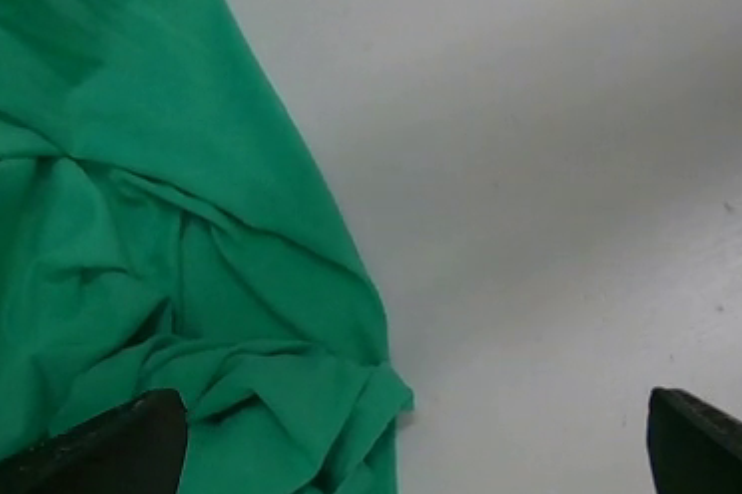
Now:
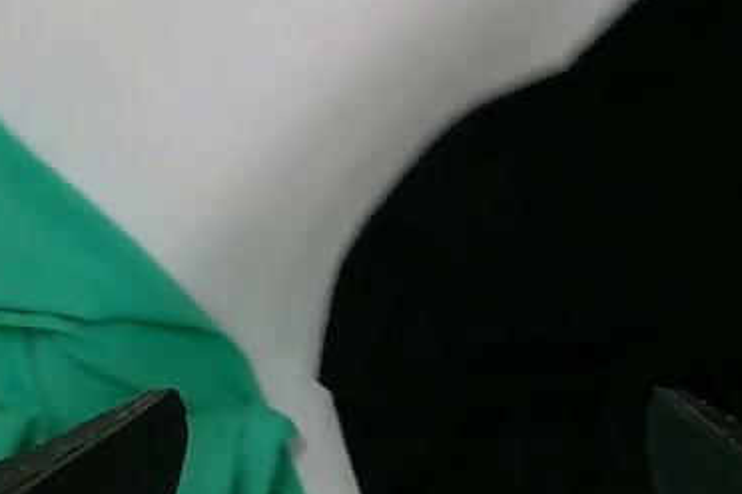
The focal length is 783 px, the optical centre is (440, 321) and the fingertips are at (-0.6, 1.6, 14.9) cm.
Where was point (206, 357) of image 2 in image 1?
[347, 300]
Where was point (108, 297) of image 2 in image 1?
[270, 209]
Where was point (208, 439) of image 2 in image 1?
[328, 383]
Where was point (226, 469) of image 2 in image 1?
[338, 417]
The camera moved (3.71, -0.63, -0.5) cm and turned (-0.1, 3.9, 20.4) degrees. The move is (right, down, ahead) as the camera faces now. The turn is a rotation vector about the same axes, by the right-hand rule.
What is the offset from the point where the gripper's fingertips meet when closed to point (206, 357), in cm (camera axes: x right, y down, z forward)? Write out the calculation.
Same point in image 1: (347, 300)
Lens distortion: small
Corrected for the turn = (347, 300) rotated by (0.1, -3.9, -20.4) degrees = (292, 342)
Parallax in x = 292 - 206 = 86 px
Pixels from centre = 292 - 440 = -148 px
Depth = (focal length * move right - pixels from centre * move ahead) / parallax = (783 * 3.71 - (-148) * (-0.5)) / 86 = (2904.93 - 74) / 86 = 2830.93 / 86 = 32.9 cm
Right of the camera = (x - centre x) * depth / focal length = (206 - 440) * 32.9 / 783 = -9.8 cm
Down from the camera = (y - centre y) * depth / focal length = (357 - 321) * 32.9 / 783 = 1.5 cm
From the fingertips = (right, down, depth) - fingertips = (-9.8, 1.5, 32.9) - (-0.6, 1.6, 14.9) = (-9.2, -0.1, 18.0) cm
Between the fingers? no
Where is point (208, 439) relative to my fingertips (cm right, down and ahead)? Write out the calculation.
Same point in image 1: (328, 383)
Lens distortion: small
Corrected for the turn = (328, 383) rotated by (0.1, -3.9, -20.4) degrees = (303, 427)
Parallax in x = 303 - 208 = 95 px
Pixels from centre = 303 - 440 = -137 px
Depth = (focal length * move right - pixels from centre * move ahead) / parallax = (783 * 3.71 - (-137) * (-0.5)) / 95 = (2904.93 - 68.5) / 95 = 2836.43 / 95 = 29.9 cm
Right of the camera = (x - centre x) * depth / focal length = (208 - 440) * 29.9 / 783 = -8.9 cm
Down from the camera = (y - centre y) * depth / focal length = (439 - 321) * 29.9 / 783 = 4.5 cm
From the fingertips = (right, down, depth) - fingertips = (-8.9, 4.5, 29.9) - (-0.6, 1.6, 14.9) = (-8.3, 2.9, 15.0) cm
Between the fingers? no
